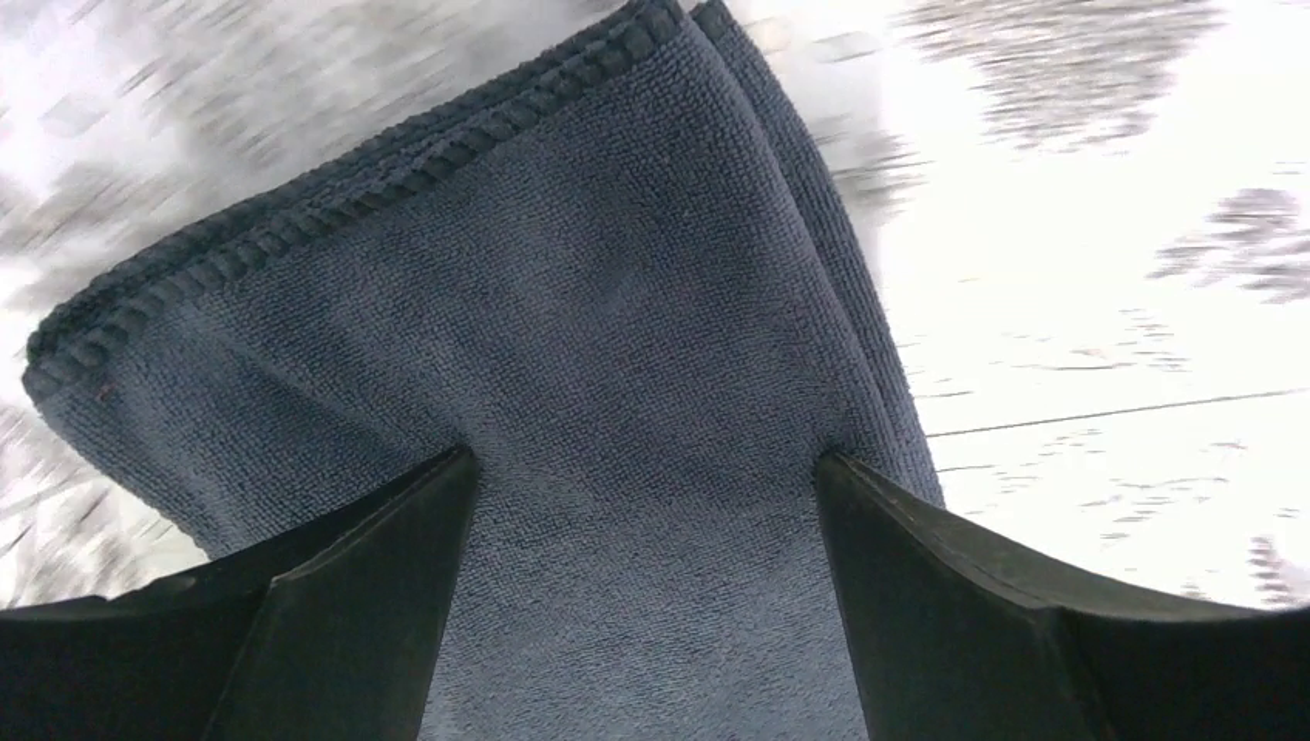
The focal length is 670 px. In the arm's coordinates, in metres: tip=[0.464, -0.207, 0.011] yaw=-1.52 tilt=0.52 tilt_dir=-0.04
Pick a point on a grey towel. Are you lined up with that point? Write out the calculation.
Grey towel: at (556, 286)
Going straight down, the gripper lands at: (646, 463)
Error right in the image ≈ -0.018 m
Error up in the image ≈ 0.041 m
Image right, in the arm's axes = (cos(yaw), sin(yaw)) = (cos(-1.52), sin(-1.52)) = (0.051, -0.999)
Image up, in the arm's axes = (-sin(yaw), cos(yaw)) = (0.999, 0.051)
Move = error right × image right + error up × image up = -0.018 × (0.051, -0.999) + 0.041 × (0.999, 0.051) = (0.040, 0.020) m
Goal = tip + move = (0.464, -0.207) + (0.040, 0.020) = (0.504, -0.187) m
Distance to move = √(0.040² + 0.020²) = 0.045 m
Lined up (within 0.02 m)? 0.045 ≥ 0.02, so no
